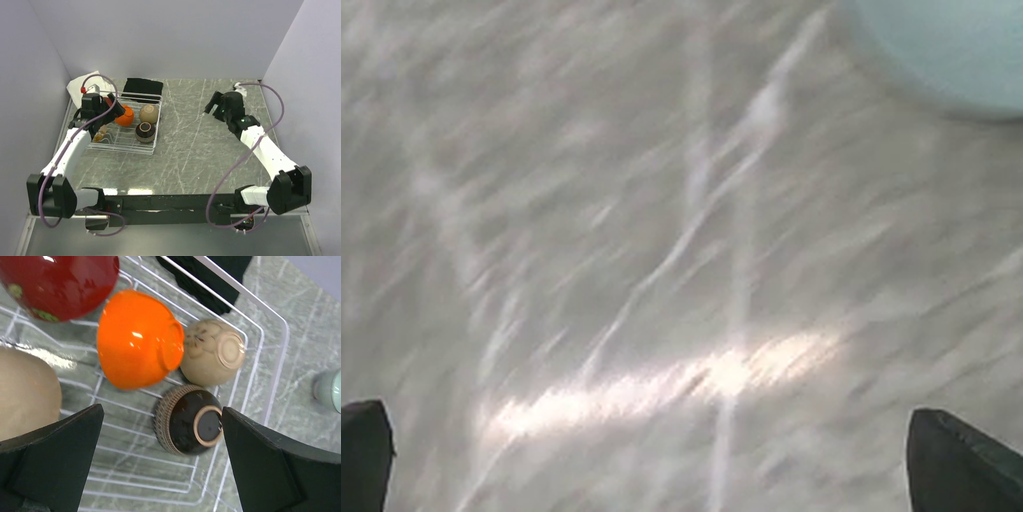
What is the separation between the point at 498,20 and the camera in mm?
395

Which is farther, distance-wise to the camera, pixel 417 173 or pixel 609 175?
pixel 417 173

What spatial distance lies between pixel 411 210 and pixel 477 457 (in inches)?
4.40

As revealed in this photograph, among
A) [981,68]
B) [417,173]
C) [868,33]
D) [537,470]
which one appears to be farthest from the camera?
[417,173]

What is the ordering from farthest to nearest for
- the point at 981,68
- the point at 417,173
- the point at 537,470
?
the point at 417,173
the point at 537,470
the point at 981,68

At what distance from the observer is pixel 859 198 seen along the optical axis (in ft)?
1.07

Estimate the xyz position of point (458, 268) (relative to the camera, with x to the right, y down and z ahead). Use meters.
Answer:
(-0.095, 0.006, 0.388)

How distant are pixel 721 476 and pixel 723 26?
0.17 m

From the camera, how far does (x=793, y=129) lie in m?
0.34

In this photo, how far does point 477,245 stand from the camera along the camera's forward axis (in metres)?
0.39

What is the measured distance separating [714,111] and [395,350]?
6.84 inches

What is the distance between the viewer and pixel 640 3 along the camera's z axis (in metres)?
0.37

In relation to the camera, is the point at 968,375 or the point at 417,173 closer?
the point at 968,375

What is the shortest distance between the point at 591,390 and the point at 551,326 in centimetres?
3.1

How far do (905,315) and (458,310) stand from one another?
0.19 metres

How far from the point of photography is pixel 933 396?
30.7 centimetres

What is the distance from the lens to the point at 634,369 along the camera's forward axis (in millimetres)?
351

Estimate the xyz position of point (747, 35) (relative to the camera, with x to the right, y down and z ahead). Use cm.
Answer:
(2.4, -8.2, 34.9)

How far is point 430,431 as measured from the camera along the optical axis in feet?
1.26

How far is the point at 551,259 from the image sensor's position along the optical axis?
37.1cm

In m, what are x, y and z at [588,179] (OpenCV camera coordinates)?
(-0.037, -0.030, 0.369)

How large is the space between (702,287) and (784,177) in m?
0.05

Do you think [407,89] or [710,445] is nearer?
[710,445]
